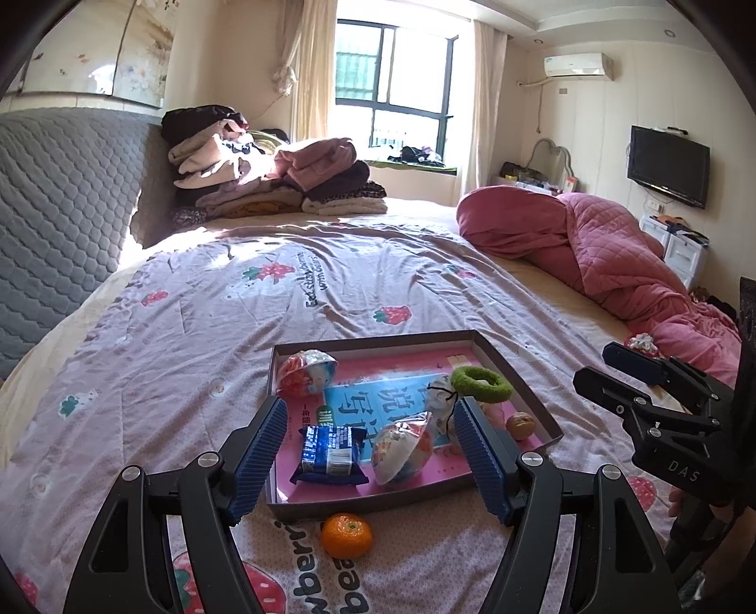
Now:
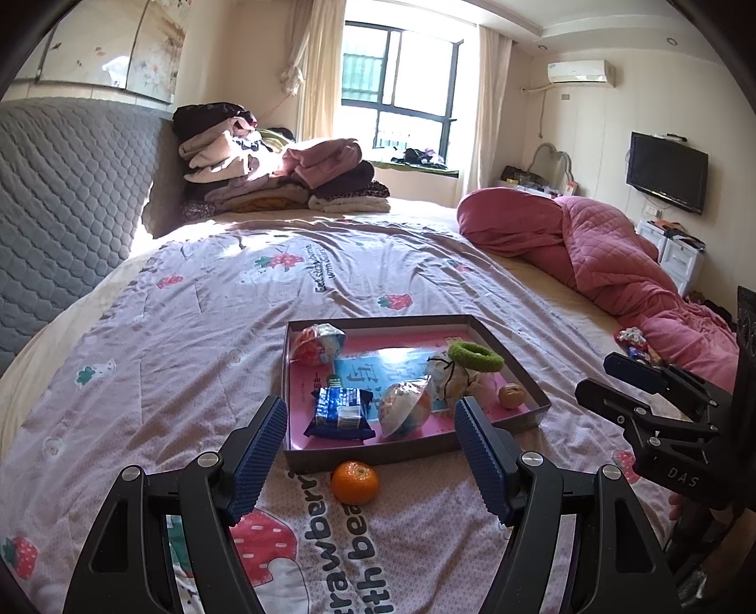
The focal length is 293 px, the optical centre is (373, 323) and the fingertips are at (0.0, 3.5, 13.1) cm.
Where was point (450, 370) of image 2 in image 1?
[453, 401]
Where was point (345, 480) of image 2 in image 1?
[335, 537]
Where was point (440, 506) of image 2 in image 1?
[439, 557]
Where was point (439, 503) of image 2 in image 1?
[439, 554]
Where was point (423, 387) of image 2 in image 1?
[422, 428]
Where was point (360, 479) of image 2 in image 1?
[351, 537]
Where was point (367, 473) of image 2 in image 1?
[359, 528]
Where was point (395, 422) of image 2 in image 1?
[390, 471]
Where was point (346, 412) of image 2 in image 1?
[335, 456]
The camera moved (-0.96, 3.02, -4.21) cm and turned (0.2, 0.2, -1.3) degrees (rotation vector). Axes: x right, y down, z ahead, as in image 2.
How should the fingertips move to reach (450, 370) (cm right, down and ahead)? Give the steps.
Same point in image 1: (453, 401)
Lens distortion: too large to triangulate
Depth ≈ 33.3 cm
Right of the camera ≈ 9.1 cm
Down from the camera ≈ 5.4 cm
From the fingertips = (right, down, depth) − fingertips = (9.1, 5.4, 33.3) − (0.0, 3.5, 13.1) = (9.1, 1.9, 20.2) cm
If I closed now, would that point be between the fingertips? no
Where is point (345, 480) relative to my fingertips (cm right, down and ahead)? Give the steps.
Same point in image 1: (335, 537)
Lens distortion: too large to triangulate
Depth ≈ 21.5 cm
Right of the camera ≈ -2.3 cm
Down from the camera ≈ 12.9 cm
From the fingertips = (right, down, depth) − fingertips = (-2.3, 12.9, 21.5) − (0.0, 3.5, 13.1) = (-2.3, 9.4, 8.4) cm
If I closed now, would that point be between the fingertips? no
